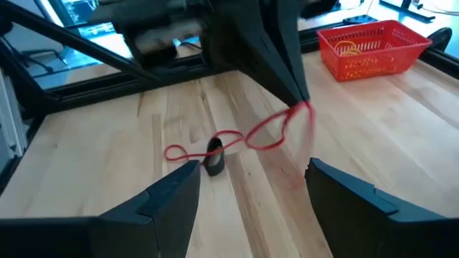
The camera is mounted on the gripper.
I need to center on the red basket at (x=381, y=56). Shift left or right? Right
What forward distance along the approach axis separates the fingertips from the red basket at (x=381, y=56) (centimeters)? About 30.3 centimeters
